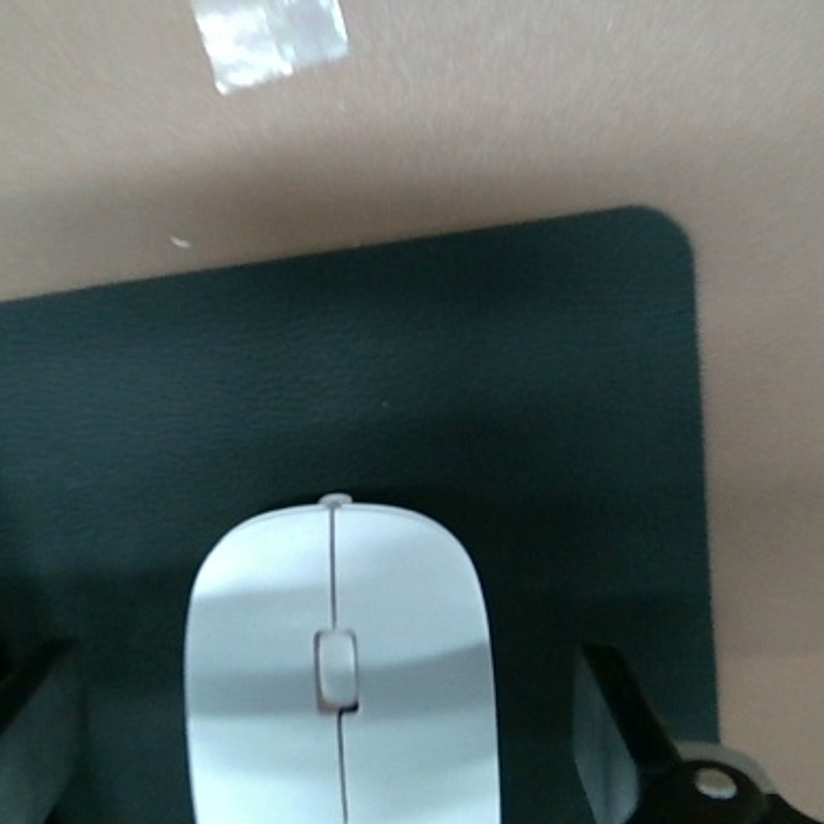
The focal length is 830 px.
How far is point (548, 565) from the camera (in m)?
0.165
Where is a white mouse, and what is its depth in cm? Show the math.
Position in the image: (342, 702)
Edge pixels: (185, 674), (492, 674)
Apparent size = 492 − 185 = 307 px
Physical size ≈ 5.6 cm
Distance from the camera = focal length × physical size / apparent size = 830 × 5.6 / 307 = 15.1 cm
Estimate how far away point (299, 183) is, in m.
0.148
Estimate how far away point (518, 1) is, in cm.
13.9
